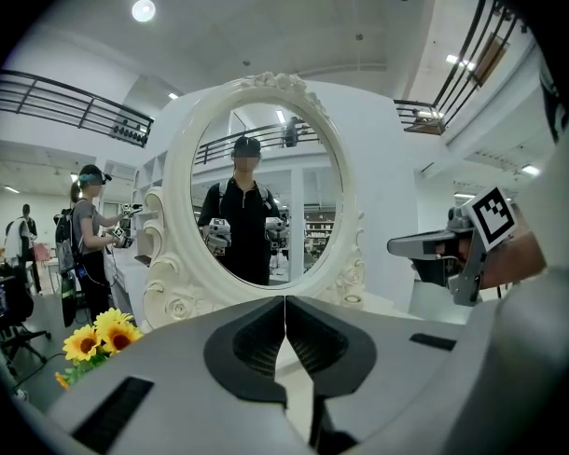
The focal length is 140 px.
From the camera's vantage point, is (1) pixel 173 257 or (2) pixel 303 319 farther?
(1) pixel 173 257

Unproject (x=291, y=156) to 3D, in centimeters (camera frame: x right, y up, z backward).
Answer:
(15.4, 157.3, -291.0)

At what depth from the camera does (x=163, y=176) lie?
0.692 feet

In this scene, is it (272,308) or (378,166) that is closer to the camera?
(272,308)

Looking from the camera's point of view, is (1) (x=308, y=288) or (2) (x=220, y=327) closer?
(2) (x=220, y=327)

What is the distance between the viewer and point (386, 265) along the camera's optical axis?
654 millimetres

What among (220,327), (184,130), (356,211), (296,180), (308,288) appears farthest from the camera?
(296,180)

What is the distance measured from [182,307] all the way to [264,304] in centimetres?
24.2

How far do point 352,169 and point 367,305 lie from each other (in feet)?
1.546

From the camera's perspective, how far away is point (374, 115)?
2.251ft

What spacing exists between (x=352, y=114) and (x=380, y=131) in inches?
8.39

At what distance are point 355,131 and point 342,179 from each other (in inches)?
21.12

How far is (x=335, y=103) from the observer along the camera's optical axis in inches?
29.40

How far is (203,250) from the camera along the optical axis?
249 millimetres

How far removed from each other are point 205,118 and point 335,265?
1.699ft

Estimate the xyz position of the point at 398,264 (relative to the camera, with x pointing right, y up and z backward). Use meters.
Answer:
(0.632, -0.202, -0.641)

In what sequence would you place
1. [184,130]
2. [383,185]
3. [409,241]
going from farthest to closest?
[383,185] > [184,130] > [409,241]

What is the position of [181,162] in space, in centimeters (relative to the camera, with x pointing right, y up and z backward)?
(-20.2, 12.9, -22.7)

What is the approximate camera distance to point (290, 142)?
2894 mm

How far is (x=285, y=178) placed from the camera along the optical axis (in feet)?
9.619

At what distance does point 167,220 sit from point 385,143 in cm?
106.4

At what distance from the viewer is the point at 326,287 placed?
0.391 meters

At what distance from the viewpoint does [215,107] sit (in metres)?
0.254
